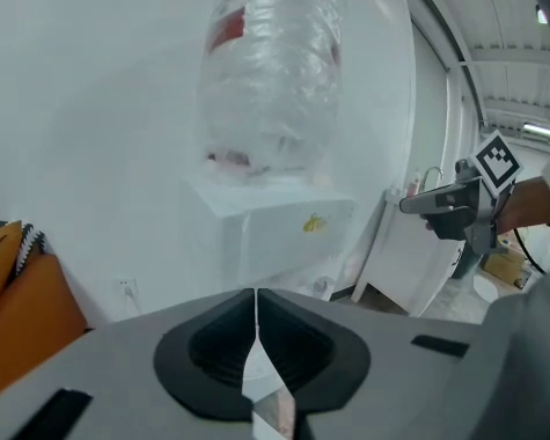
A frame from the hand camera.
Input: Which is the closer of the two, the surface at (408, 242) or the surface at (385, 244)?
Output: It looks like the surface at (408, 242) is nearer.
Input: If you measured from the camera, would the surface at (99, 250) or the surface at (405, 236) be closer?
Output: Looks like the surface at (99, 250).
Input: What's the distance to the surface at (360, 240) from the camera position?
Output: Roughly 1.040 meters.
Input: How far does the camera sit from the surface at (398, 258)?
Output: I'd say 0.972 meters.
Input: What's the depth to the surface at (378, 240)?
Output: 1.089 meters, roughly.
Input: Could you tell me how far apart the surface at (408, 242) and the surface at (360, 240) really are?
Output: Straight line: 0.281 meters.
Input: So how far is the surface at (398, 258) from the surface at (99, 250)?
Output: My estimate is 1.480 meters.
